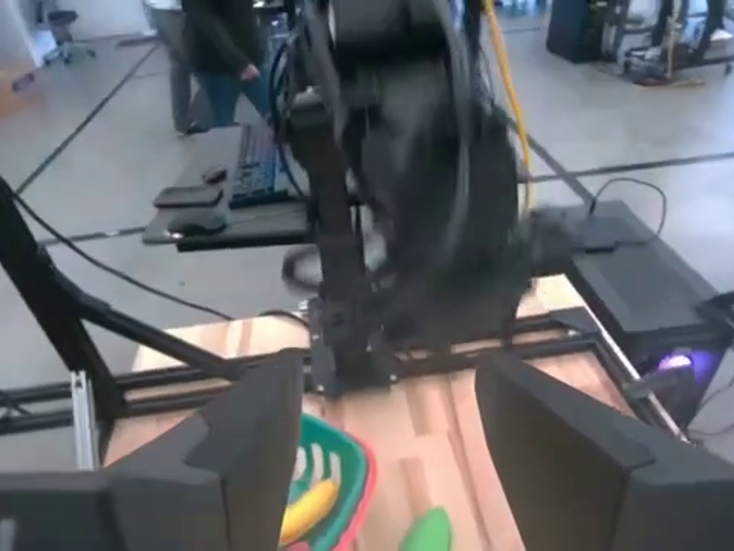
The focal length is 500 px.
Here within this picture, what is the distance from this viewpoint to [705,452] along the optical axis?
0.217ft

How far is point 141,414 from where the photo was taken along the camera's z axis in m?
0.72

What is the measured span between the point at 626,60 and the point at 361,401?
498.7cm

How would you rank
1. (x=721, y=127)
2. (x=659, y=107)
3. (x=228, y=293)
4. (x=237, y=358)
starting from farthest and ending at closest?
(x=659, y=107), (x=721, y=127), (x=228, y=293), (x=237, y=358)

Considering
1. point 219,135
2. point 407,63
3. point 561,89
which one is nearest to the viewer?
point 407,63

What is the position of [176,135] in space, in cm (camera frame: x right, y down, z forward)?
(-151.5, -111.0, 389.0)

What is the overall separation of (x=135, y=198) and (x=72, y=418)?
269.7cm

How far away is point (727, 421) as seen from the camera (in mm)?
1657

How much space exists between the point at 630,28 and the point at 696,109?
1403 millimetres

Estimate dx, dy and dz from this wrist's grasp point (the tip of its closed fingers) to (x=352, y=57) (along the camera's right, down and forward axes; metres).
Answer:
(-0.015, -0.135, 0.155)

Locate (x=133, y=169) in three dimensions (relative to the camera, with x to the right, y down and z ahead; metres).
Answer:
(-1.646, -0.748, 3.437)

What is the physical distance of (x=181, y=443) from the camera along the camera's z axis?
0.06 m

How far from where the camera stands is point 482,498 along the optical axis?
0.59 m

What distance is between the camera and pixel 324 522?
558mm

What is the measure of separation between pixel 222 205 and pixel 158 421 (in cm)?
51.4

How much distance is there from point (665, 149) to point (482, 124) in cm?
367.5

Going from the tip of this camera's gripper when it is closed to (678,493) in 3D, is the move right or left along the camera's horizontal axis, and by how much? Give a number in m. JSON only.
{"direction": "right", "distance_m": 0.026}

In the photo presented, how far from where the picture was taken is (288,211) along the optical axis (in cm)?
104.3

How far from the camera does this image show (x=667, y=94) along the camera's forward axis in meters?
4.06

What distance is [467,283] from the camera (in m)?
0.28

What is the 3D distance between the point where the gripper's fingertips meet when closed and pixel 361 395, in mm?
635

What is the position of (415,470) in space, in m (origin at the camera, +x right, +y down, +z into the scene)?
(0.060, 0.247, 0.628)

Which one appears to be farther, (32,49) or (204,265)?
(32,49)

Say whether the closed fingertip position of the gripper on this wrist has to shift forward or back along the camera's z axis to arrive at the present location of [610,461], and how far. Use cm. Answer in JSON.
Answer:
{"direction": "back", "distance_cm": 4.7}

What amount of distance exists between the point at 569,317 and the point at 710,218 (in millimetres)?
2368

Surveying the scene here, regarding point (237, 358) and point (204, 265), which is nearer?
point (237, 358)

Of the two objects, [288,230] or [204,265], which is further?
[204,265]
